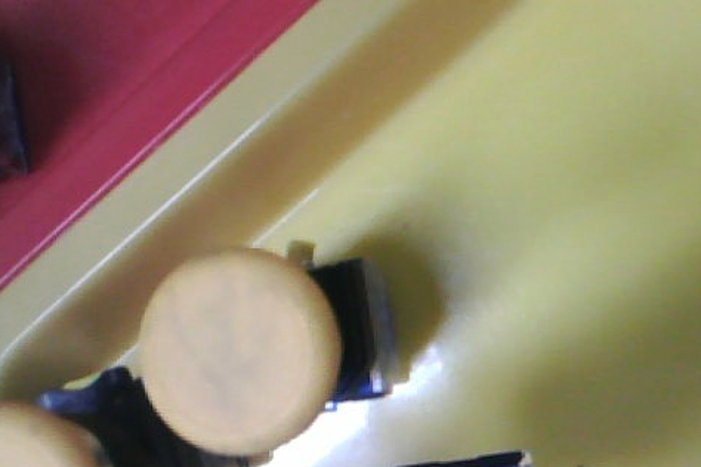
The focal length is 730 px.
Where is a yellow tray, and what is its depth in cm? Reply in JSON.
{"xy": [645, 220], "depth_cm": 20.5}
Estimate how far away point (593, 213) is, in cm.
20.7
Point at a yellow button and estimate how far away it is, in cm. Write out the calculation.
Position in the image: (240, 339)
Edge pixels: (240, 249), (240, 454)
Size in the image = 454 - 249 = 205 px
Physical size ≈ 3.9 cm
Distance from the camera = focal length · physical size / size in the image = 730 · 3.9 / 205 = 13.9 cm
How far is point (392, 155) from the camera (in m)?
0.21
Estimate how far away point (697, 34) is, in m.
0.20
